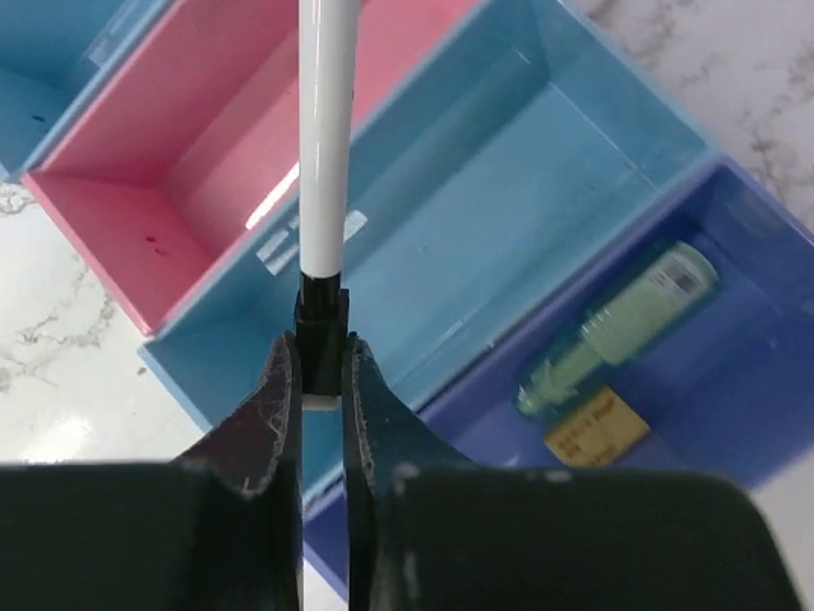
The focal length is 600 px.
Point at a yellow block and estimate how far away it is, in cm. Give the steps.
Position in the image: (602, 430)
Opposite edges: (563, 461), (629, 407)
Apparent size = √((629 - 563)² + (461 - 407)²) = 85 px
True size ≈ 3.1 cm
Distance = focal length · true size / apparent size = 600 · 3.1 / 85 = 21.9 cm
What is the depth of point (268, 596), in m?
0.07
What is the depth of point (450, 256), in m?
0.24
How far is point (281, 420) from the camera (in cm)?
9.4
